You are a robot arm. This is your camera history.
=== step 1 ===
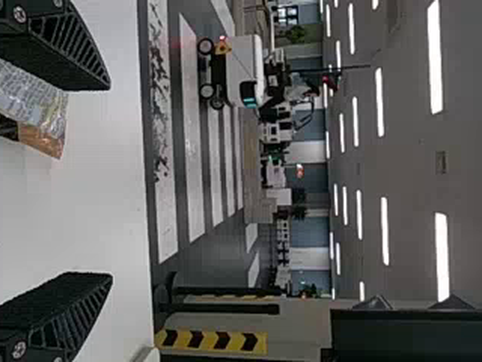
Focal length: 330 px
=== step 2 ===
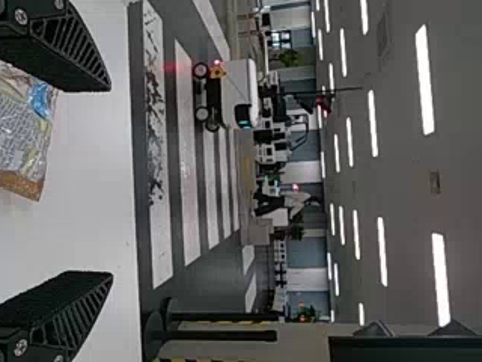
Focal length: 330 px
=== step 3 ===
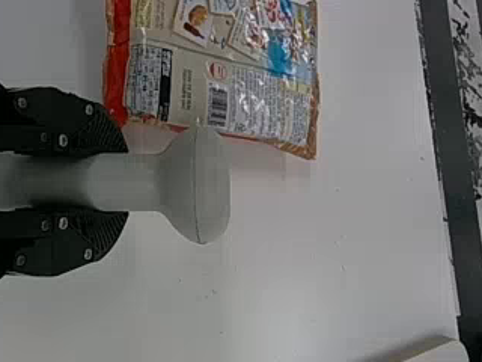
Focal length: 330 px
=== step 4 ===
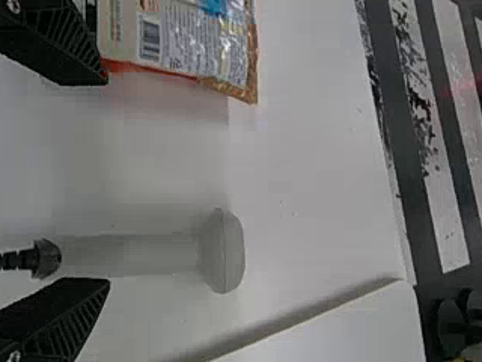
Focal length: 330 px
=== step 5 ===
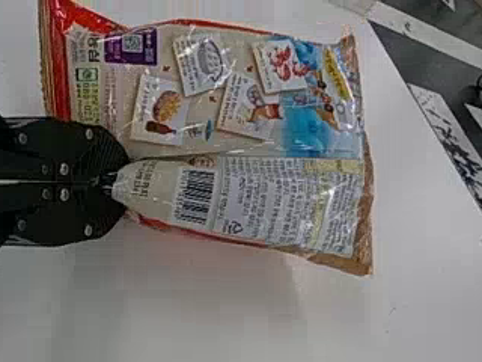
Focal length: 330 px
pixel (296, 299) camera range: 0.7 ft
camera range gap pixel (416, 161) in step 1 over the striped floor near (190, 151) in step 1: 3.9 ft
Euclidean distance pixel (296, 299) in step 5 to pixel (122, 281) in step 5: 0.4 ft
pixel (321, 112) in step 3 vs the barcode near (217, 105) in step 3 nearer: the barcode near (217, 105) in step 3
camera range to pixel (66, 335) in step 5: 0.5 ft
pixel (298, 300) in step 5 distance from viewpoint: 0.7 ft
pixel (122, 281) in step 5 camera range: 0.6 ft
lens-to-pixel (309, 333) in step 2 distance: 8.6 ft
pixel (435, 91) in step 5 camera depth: 9.0 ft
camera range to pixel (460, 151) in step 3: 6.6 ft
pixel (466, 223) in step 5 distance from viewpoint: 1.2 ft
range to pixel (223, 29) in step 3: 0.9 ft
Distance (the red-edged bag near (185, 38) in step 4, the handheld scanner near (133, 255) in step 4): 0.6 ft
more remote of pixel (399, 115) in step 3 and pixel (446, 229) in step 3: pixel (446, 229) in step 3
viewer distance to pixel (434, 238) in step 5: 1.1 ft
